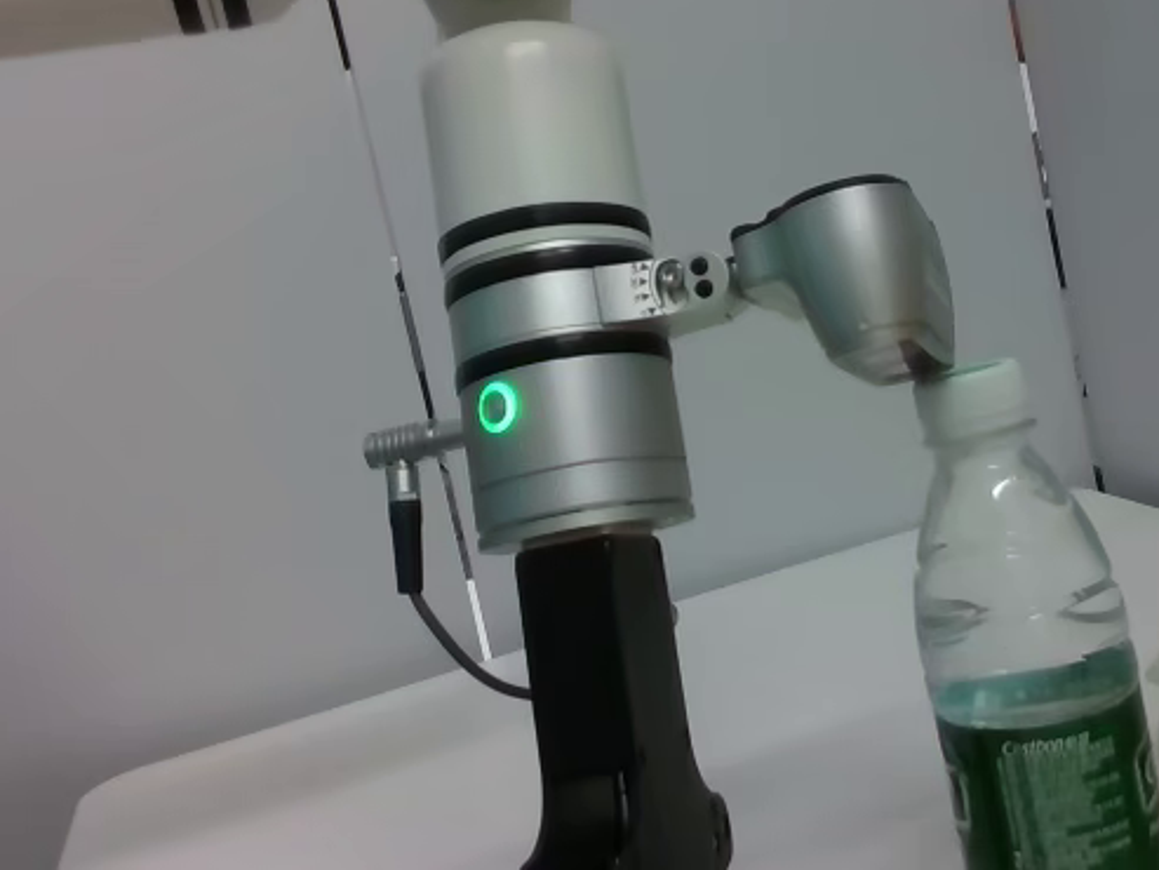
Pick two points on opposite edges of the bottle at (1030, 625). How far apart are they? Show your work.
Actual size ≈ 5.7 cm
Edges: (922, 649), (1122, 606)
Apparent size = √((1122 − 922)² + (649 − 606)²) = 205 px
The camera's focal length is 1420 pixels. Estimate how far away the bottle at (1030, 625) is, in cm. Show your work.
Depth = focal length × actual size / apparent size = 1420 × 5.7 / 205 = 39.5 cm
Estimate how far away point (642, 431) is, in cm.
37.6
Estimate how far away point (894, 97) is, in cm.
87.5
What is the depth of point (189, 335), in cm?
76.4
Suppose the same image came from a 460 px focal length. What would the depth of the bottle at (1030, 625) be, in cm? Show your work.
Depth = focal length × actual size / apparent size = 460 × 5.7 / 205 = 12.8 cm
